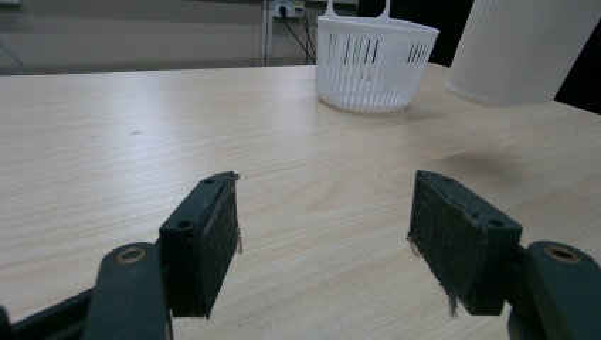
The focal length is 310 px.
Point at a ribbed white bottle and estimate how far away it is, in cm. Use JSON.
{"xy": [520, 48], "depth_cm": 22.7}
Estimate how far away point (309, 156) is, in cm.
26.8
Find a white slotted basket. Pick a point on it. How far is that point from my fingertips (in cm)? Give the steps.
Where the fingertips would meet: pixel (327, 190), depth ≈ 11.4 cm
White slotted basket: pixel (372, 64), depth ≈ 32.9 cm
Ahead = object depth - fingertip depth = 32.9 - 11.4 = 21.5 cm
Right of the fingertips ≈ 6.7 cm
Down from the fingertips ≈ -12.1 cm
Total distance = √(ahead² + right² + down²) = √(21.5² + 6.7² + (-12.1)²) = 25.6 cm
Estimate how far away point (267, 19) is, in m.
1.53
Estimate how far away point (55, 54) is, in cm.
120.9
